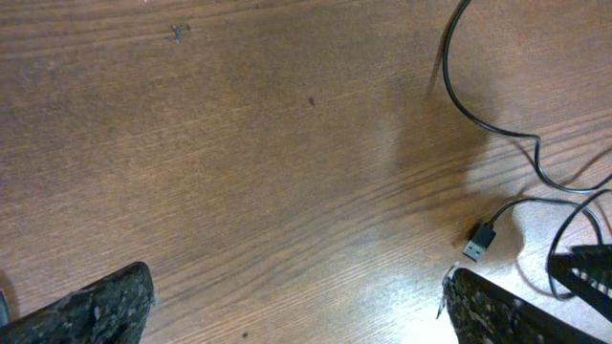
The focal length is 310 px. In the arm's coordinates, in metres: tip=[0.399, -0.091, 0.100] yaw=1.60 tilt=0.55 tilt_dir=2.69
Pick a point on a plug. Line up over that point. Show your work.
Plug: at (479, 243)
Going straight down, the gripper lands at: (259, 228)
Gap right in the image: about 0.171 m
Gap up in the image: about -0.017 m
Image right, in the arm's axes = (cos(yaw), sin(yaw)) = (cos(1.60), sin(1.60)) = (-0.029, 1.000)
Image up, in the arm's axes = (-sin(yaw), cos(yaw)) = (-1.000, -0.029)
Move = gap right * image right + gap up * image up = 0.171 * (-0.029, 1.000) + (-0.017) * (-1.000, -0.029) = (0.012, 0.171) m
Goal = tip + move = (0.399, -0.091) + (0.012, 0.171) = (0.411, 0.080) m
Distance to move = sqrt(0.012^2 + 0.171^2) = 0.171 m
Already lined up (within 0.02 m)? 0.171 >= 0.02, so no
